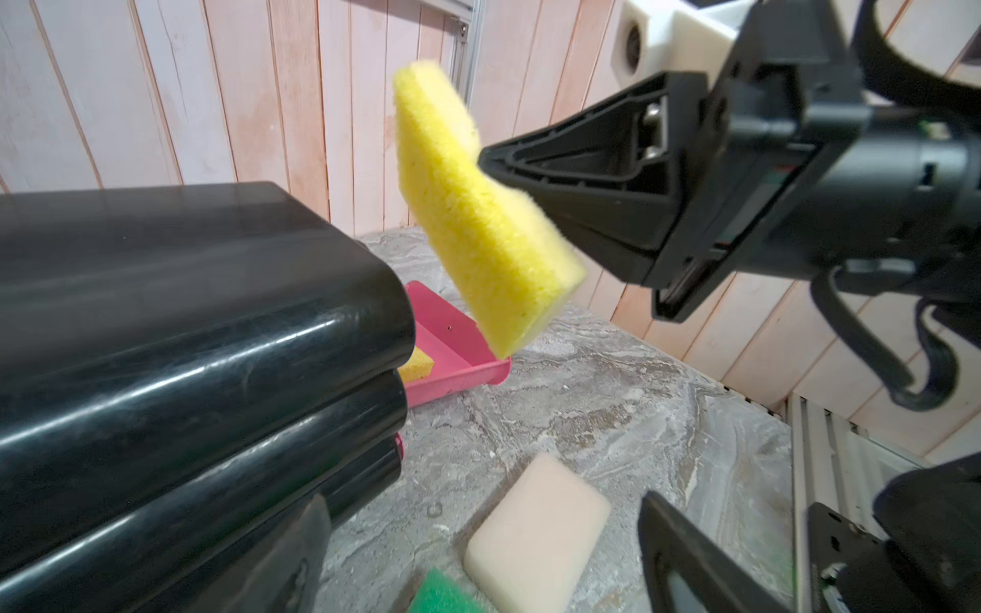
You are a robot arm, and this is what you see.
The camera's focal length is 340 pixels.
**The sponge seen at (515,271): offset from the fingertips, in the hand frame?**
0.5 inches to the right, 1.7 inches up, 2.3 inches forward.

